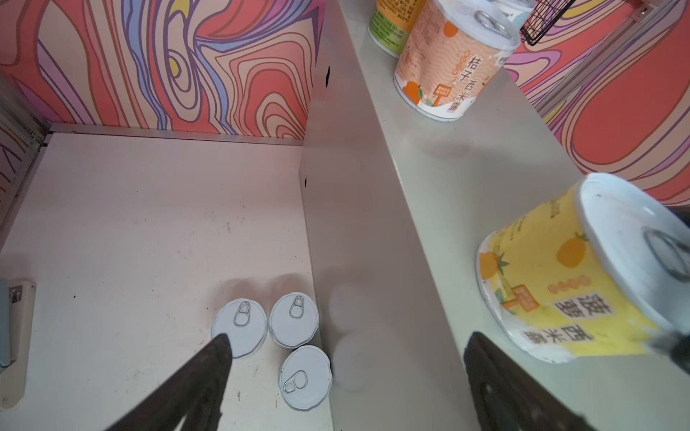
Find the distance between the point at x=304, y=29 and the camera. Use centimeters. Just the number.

44.7

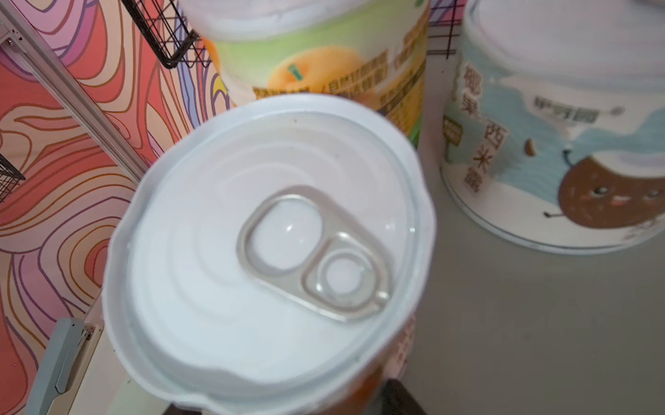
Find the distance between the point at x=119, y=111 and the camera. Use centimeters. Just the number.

55.3

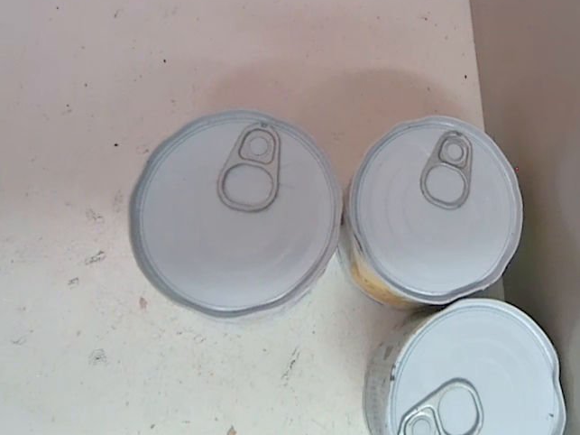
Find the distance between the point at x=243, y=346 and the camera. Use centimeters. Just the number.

30.0

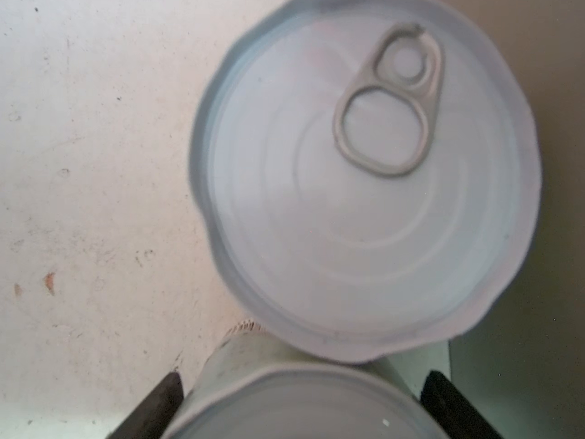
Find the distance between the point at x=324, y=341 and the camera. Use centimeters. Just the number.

6.4

